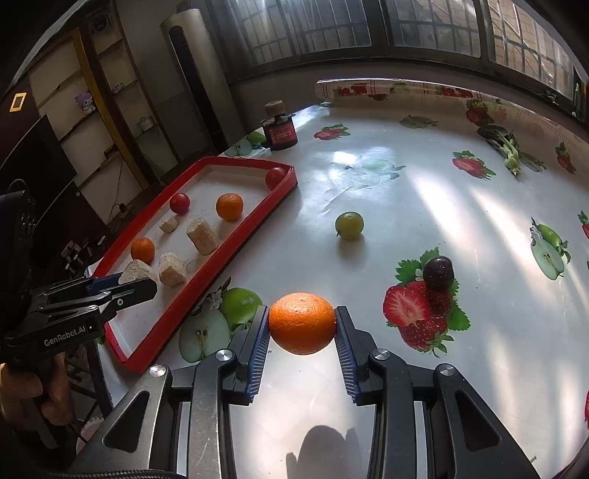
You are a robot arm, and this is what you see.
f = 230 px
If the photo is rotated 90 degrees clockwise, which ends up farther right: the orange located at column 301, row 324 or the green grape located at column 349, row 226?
The green grape

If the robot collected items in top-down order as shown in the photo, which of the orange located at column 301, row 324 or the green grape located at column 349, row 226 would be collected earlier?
The green grape

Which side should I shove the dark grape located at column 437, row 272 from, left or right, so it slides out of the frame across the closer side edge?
Left

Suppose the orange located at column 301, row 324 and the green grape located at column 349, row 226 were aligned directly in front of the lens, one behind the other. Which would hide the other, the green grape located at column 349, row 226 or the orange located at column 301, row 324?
The orange

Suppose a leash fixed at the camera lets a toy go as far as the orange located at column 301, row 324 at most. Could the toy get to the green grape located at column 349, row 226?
No

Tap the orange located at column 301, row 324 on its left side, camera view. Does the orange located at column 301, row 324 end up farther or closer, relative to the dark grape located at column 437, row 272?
Closer

